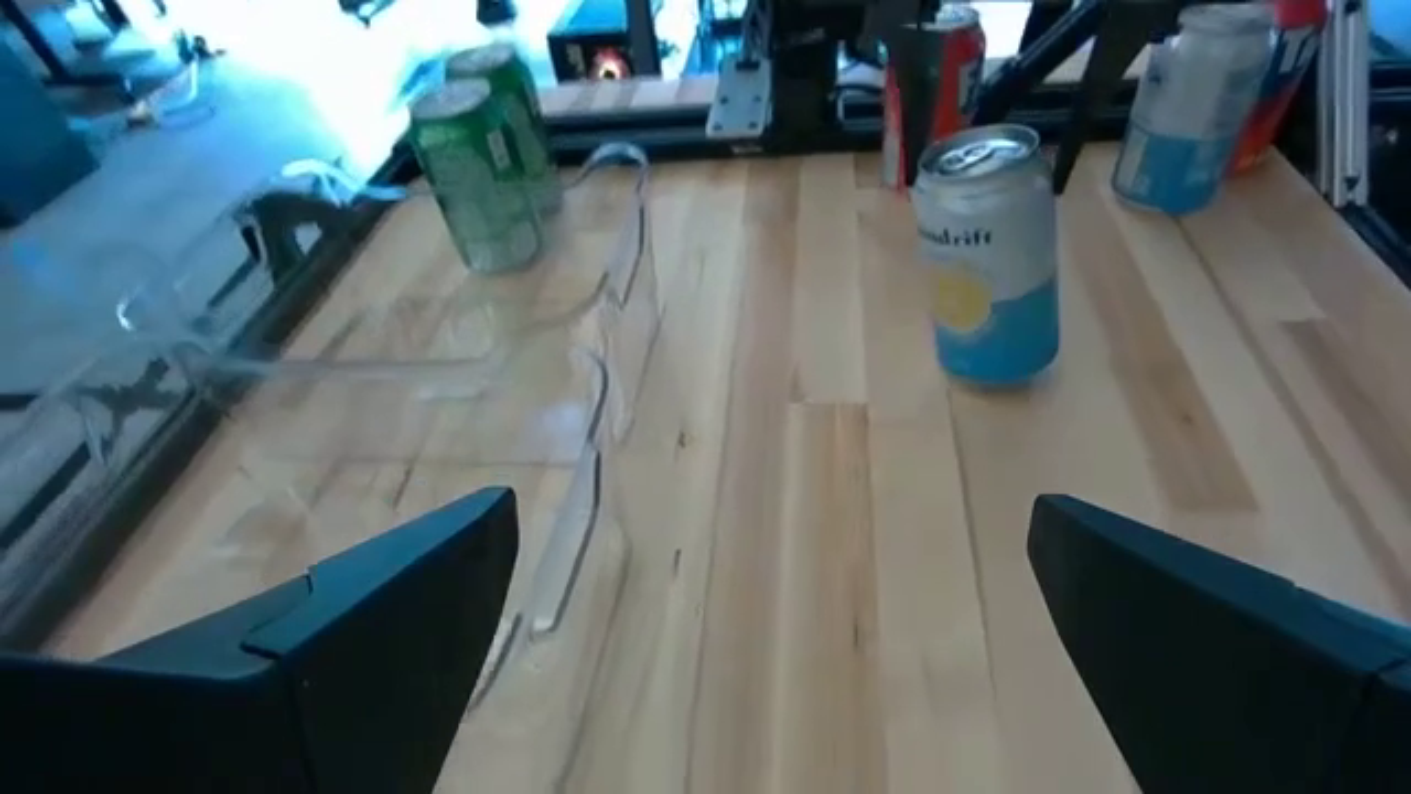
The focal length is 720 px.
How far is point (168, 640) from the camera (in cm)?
6.2
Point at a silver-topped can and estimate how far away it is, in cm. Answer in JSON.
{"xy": [982, 190], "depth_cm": 32.2}
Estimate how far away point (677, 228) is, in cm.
55.1
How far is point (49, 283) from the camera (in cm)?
227.4
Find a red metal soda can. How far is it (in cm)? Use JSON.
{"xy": [929, 95], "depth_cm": 47.8}
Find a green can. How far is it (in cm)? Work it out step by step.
Position in the image: (457, 133)
Endpoints: (441, 88), (518, 268)
Size in pixels = √((518 - 441)² + (268 - 88)²) = 196 px
Physical size ≈ 12.8 cm
Depth = focal length · physical size / size in pixels = 720 · 12.8 / 196 = 47.0 cm
